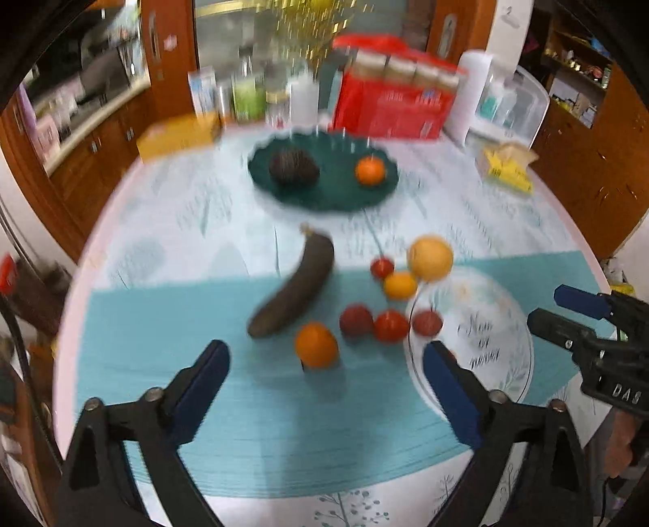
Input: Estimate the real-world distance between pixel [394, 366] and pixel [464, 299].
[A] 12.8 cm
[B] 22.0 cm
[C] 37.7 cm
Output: [A] 12.8 cm
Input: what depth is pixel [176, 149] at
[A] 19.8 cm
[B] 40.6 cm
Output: [B] 40.6 cm
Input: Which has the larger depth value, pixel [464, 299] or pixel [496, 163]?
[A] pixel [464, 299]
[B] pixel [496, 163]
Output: [B] pixel [496, 163]
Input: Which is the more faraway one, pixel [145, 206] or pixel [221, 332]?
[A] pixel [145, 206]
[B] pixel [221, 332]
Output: [A] pixel [145, 206]
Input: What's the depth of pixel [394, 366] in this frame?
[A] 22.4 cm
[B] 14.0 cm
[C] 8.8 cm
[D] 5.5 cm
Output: [A] 22.4 cm
